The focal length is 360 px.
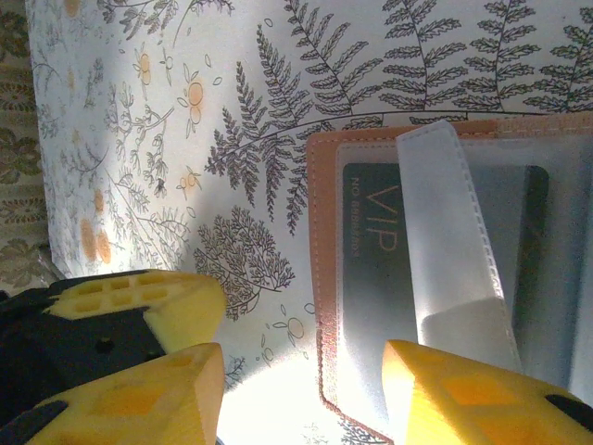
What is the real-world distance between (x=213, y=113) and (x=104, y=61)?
138mm

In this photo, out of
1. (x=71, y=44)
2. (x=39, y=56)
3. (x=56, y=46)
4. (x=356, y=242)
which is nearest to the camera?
(x=356, y=242)

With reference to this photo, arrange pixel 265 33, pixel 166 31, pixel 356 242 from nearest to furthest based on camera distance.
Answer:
pixel 356 242 < pixel 265 33 < pixel 166 31

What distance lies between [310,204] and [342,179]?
2.1cm

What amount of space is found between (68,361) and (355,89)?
0.129 m

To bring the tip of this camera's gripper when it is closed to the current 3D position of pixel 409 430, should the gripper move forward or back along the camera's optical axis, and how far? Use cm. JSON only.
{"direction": "back", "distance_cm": 1.9}

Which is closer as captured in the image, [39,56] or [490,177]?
[490,177]

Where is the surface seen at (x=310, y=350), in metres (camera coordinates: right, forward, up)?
(0.005, 0.147, -0.052)

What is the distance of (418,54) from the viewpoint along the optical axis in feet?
0.331

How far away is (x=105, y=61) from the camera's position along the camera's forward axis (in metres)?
0.248

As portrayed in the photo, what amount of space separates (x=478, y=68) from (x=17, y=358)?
0.532 feet

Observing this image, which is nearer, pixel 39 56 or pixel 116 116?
pixel 116 116

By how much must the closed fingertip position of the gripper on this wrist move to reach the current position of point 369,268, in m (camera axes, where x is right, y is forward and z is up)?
(0.020, 0.019, 0.021)

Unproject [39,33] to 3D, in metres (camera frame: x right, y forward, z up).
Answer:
(-0.251, 0.345, 0.182)

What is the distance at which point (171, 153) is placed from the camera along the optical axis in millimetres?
202

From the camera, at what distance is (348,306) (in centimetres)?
12.1

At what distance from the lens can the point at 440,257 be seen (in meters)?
0.086

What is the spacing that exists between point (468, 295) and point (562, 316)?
0.066ft

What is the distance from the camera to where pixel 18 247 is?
0.473m

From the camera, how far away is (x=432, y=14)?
0.097 meters

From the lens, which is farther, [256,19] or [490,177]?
[256,19]

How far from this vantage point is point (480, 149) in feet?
0.278

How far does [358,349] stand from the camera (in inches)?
4.83

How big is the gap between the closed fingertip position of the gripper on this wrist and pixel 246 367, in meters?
0.099

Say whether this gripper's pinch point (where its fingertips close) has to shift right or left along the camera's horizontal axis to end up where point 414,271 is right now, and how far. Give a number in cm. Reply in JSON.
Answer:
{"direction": "right", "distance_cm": 2.8}

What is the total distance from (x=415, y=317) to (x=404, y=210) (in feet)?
0.102

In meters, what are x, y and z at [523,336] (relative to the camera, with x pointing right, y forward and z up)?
(0.052, 0.084, -0.027)
